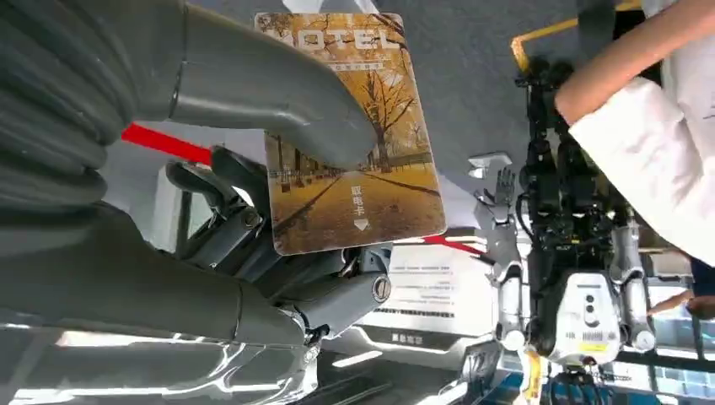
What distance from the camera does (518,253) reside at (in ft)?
5.426

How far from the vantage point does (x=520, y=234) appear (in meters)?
1.780

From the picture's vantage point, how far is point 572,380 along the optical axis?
5.207 ft
